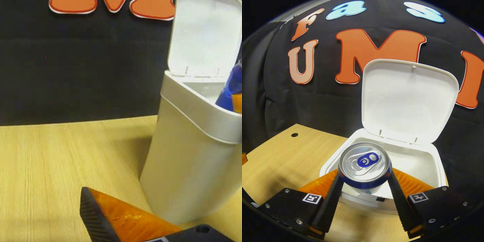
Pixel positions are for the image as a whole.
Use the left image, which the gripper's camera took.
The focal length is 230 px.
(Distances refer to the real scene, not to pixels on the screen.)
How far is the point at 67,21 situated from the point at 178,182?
45.9cm

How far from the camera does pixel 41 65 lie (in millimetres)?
516

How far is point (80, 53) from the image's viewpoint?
542 millimetres

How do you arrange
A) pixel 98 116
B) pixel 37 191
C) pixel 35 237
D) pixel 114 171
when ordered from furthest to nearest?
1. pixel 98 116
2. pixel 114 171
3. pixel 37 191
4. pixel 35 237

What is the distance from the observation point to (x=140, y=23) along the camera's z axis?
1.829 ft

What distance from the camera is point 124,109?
28.68 inches

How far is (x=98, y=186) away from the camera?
517mm

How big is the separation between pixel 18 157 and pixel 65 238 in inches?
10.98

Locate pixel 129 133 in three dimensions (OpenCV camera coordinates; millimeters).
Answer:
(28, 45, 718)

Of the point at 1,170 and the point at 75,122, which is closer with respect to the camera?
the point at 1,170

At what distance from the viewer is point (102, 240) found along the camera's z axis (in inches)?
4.18

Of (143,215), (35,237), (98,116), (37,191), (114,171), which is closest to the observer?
(143,215)

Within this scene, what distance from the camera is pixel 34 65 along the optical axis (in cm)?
50.7

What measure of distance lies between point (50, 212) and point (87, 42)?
463mm

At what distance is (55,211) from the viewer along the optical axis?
1.375 ft

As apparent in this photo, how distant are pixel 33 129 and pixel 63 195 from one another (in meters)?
0.279

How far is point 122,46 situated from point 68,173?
15.77 inches

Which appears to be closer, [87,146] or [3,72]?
[3,72]

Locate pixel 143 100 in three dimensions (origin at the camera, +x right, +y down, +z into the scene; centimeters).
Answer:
(7.8, -7.4, 73.6)

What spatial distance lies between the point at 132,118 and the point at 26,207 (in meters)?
0.486

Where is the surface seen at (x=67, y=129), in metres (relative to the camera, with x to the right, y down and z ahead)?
(-0.164, 0.032, 0.673)

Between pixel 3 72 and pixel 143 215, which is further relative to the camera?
pixel 3 72

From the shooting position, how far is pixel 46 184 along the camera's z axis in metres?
0.475
